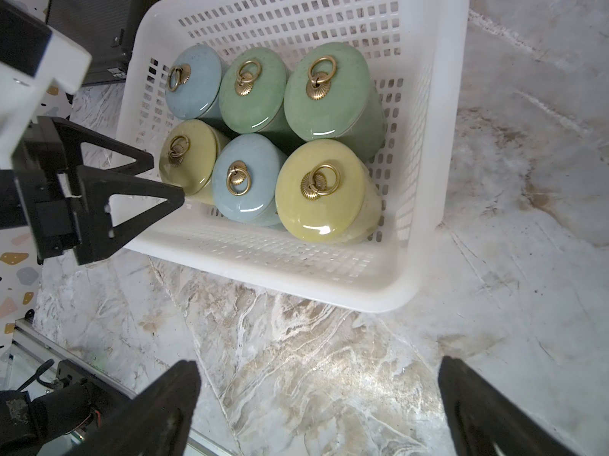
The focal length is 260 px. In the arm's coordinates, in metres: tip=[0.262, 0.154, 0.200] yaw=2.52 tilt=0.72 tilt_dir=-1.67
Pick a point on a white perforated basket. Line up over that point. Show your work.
White perforated basket: at (408, 35)
Spot straight below the gripper: (395, 306)
Offset right in the image ≈ 0.029 m
Offset up in the image ≈ 0.242 m
Image right, in the arm's axes = (cos(yaw), sin(yaw)) = (cos(2.52), sin(2.52)) = (-0.813, 0.582)
Image up, in the arm's axes = (-sin(yaw), cos(yaw)) = (-0.582, -0.813)
Move = offset right × image right + offset up × image up = 0.029 × (-0.813, 0.582) + 0.242 × (-0.582, -0.813) = (-0.164, -0.180) m
Target = tip + move = (0.262, 0.154) + (-0.164, -0.180) = (0.098, -0.026) m
Distance to move = √((-0.164)² + (-0.180)²) = 0.244 m
Lined up before moving (within 0.02 m)? 0.244 ≥ 0.02, so no
